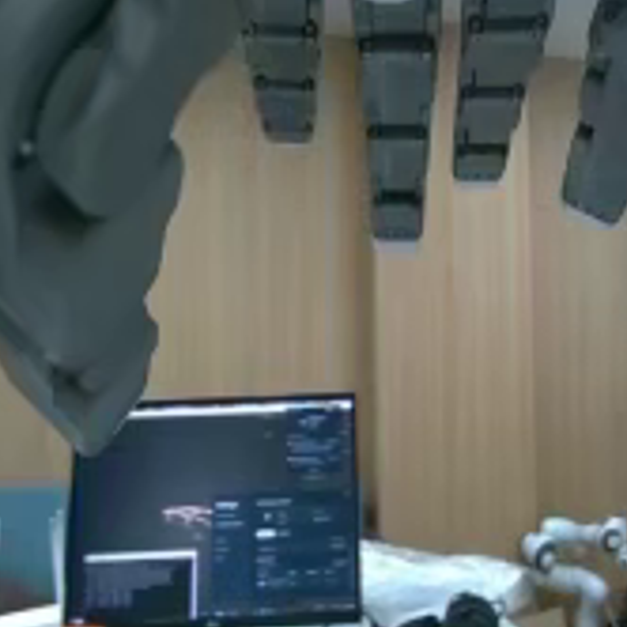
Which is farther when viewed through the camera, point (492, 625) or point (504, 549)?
point (504, 549)

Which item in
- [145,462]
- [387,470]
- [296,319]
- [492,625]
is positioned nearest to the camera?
[492,625]

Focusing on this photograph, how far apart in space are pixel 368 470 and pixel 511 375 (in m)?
0.835

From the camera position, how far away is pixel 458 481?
2.524m

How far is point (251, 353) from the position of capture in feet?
9.029

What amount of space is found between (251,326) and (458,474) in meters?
1.216

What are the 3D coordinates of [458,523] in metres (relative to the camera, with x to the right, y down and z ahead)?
(0.729, 0.794, 2.508)

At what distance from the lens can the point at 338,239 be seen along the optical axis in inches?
112.97

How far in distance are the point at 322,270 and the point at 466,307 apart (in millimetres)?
782

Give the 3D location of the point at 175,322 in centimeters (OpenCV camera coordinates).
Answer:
(-70.2, 4.0, 272.9)

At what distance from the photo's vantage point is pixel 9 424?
8.519 feet

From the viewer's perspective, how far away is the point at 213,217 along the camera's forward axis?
9.262ft

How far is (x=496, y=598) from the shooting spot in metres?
1.041

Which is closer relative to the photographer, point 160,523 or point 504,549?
point 160,523

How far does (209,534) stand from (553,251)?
8.527 feet

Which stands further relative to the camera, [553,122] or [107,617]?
[553,122]

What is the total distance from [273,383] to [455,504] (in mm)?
1041

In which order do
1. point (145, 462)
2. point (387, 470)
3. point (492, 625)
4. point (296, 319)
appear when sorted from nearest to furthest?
1. point (492, 625)
2. point (145, 462)
3. point (387, 470)
4. point (296, 319)

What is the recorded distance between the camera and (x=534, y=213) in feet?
9.717

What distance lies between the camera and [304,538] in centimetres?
97.4

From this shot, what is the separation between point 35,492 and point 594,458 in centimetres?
286.3

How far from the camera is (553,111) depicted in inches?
119.80

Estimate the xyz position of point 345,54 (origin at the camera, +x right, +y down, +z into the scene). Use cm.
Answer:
(18.6, -110.0, 297.4)
